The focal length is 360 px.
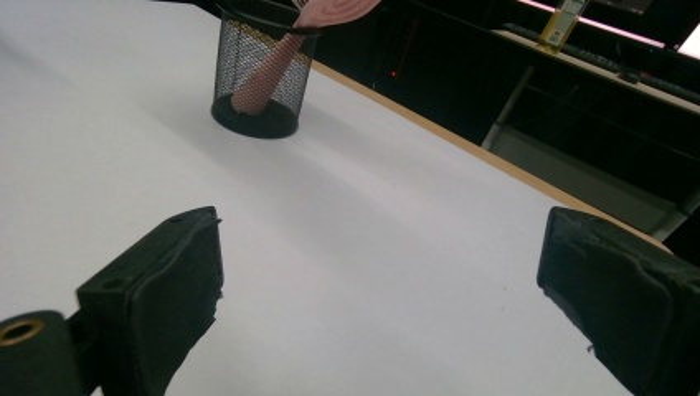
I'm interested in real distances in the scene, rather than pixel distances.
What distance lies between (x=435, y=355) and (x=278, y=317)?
0.086 meters

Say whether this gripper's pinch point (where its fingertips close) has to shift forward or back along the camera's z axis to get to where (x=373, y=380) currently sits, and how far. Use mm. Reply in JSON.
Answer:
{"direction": "forward", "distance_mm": 59}

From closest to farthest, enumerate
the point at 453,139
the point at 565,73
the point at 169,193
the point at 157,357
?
1. the point at 157,357
2. the point at 169,193
3. the point at 453,139
4. the point at 565,73

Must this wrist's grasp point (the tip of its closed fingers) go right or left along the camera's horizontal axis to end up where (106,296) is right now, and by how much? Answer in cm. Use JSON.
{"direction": "left", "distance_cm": 4.7}

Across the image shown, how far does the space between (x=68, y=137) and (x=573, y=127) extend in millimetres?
1745

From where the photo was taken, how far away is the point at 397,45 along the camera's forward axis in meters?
1.946

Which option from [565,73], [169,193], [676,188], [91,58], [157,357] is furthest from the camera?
[676,188]

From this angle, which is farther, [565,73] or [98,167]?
[565,73]

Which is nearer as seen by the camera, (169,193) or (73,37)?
(169,193)

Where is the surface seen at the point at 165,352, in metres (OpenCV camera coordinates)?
(-0.034, 0.029, 0.066)

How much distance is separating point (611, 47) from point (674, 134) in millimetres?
405

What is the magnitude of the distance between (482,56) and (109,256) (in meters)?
1.715

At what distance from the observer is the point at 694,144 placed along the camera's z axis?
1.305 m

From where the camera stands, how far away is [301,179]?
11.44 inches

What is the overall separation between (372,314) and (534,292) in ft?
0.434

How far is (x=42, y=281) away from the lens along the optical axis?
0.540 feet

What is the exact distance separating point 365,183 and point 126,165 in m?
0.181

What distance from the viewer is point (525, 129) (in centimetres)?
162.6

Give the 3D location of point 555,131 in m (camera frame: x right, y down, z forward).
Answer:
(0.904, -0.292, 1.566)

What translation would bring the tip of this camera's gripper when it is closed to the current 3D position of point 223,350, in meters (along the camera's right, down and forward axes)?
(-0.066, 0.063, 0.051)

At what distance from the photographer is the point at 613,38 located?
130.8cm

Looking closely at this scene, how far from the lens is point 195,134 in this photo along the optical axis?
0.300 m

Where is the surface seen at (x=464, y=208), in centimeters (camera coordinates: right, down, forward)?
(10.6, 1.0, 32.8)

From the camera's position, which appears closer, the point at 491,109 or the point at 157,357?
the point at 157,357

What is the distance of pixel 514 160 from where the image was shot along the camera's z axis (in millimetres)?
1670

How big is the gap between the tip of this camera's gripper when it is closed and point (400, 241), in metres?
0.155

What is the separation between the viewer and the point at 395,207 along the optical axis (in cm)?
29.7
